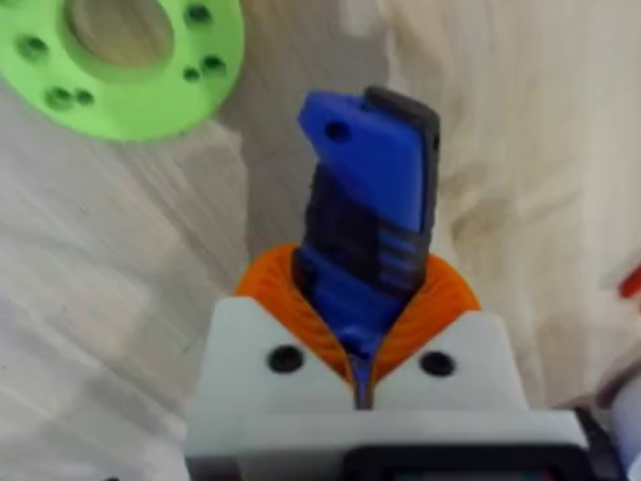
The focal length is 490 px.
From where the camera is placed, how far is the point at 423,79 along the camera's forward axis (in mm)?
235

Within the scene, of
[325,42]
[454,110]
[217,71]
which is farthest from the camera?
[454,110]

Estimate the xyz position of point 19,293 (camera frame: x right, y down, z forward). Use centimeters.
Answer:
(-15.4, 2.7, 26.0)

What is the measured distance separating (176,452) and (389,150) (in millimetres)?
330

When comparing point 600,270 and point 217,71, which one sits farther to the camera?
point 600,270

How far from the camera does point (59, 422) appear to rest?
0.332 meters

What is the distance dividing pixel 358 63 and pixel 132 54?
96mm

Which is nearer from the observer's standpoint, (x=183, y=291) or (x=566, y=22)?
(x=566, y=22)

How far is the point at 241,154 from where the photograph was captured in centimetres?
23.8

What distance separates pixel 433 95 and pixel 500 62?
0.122 feet

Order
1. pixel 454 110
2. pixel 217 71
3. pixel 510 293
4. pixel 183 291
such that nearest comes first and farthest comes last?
pixel 217 71
pixel 454 110
pixel 183 291
pixel 510 293

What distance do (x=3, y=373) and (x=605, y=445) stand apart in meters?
0.517

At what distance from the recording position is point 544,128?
27.1 cm

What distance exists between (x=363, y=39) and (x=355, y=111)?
0.090 meters

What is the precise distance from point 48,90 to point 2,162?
54mm

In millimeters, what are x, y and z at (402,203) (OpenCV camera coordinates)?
(28, -12, 162)

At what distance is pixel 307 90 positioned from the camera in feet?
0.740

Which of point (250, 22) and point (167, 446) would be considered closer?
point (250, 22)

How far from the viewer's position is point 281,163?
0.246 metres

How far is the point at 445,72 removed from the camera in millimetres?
236

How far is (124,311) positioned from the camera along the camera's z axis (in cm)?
28.4

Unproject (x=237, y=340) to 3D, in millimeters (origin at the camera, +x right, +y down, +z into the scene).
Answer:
(-25, 30, 148)

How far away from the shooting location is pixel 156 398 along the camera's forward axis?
34.0 cm
